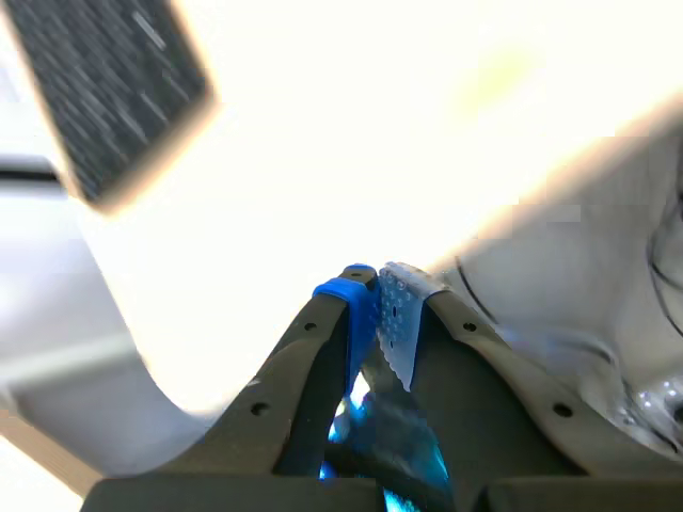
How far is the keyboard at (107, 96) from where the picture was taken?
27.4cm
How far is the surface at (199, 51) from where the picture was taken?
23.2cm
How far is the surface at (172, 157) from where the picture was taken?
25.2cm
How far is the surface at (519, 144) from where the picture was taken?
16.1cm
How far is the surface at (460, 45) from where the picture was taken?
16.7cm
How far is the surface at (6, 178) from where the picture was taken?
34.3cm
